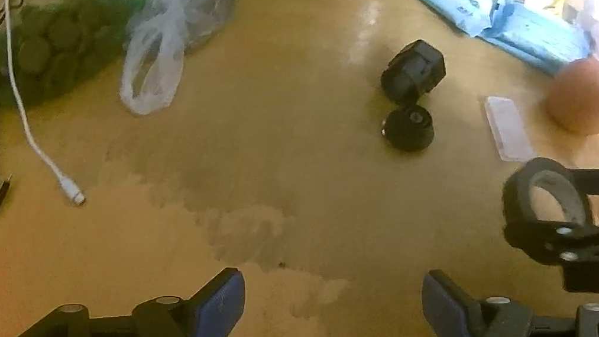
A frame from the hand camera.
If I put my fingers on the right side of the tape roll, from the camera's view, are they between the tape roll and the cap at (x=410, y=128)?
no
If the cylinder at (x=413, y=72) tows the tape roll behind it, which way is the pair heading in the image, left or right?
left
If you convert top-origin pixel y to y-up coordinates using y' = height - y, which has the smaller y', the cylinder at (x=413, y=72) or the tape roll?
the tape roll
